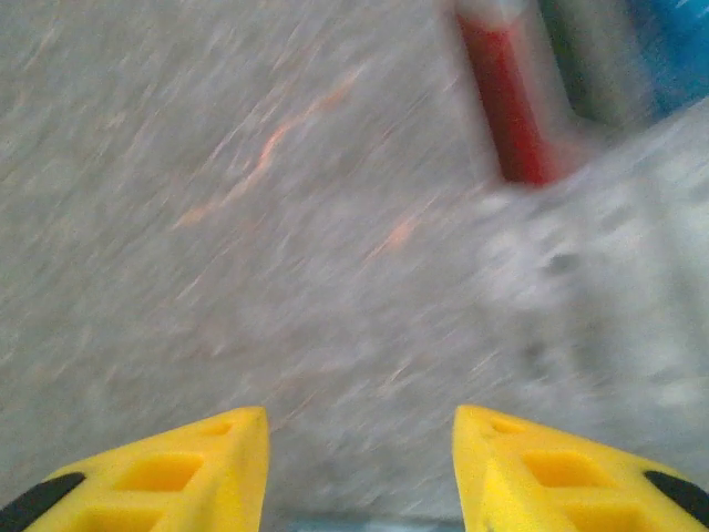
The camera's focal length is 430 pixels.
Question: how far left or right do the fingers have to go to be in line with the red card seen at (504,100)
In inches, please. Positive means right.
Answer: 3.0

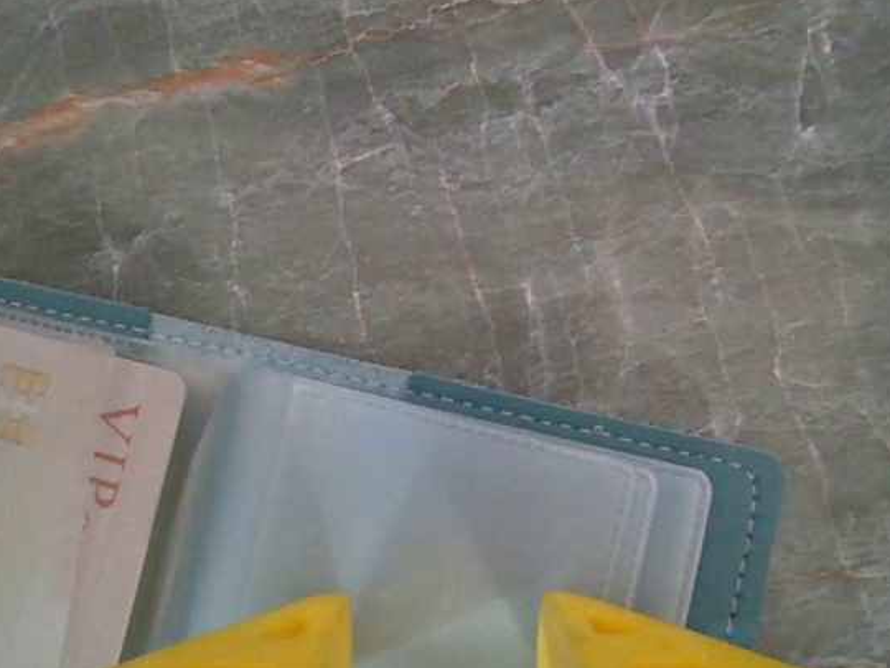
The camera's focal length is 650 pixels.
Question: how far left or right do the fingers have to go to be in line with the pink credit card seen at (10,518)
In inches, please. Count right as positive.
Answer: -2.6

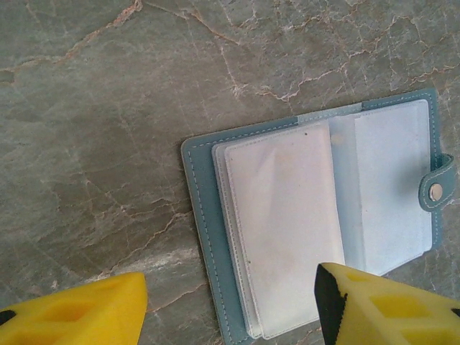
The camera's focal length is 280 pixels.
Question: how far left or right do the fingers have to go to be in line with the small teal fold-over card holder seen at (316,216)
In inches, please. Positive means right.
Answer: 1.7

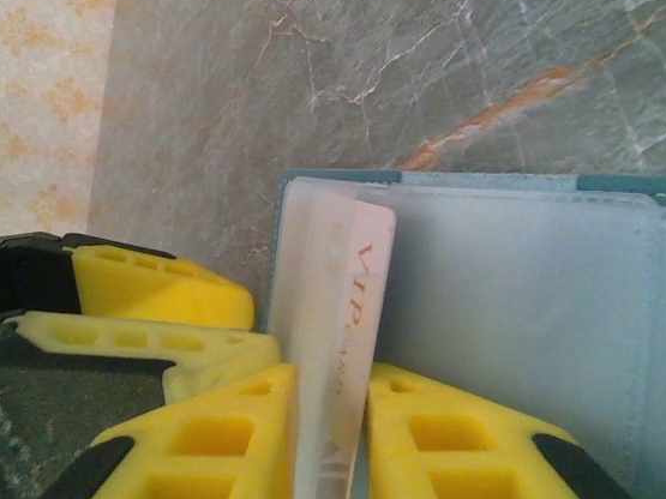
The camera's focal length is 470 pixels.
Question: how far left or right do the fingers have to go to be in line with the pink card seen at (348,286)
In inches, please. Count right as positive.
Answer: 0.1

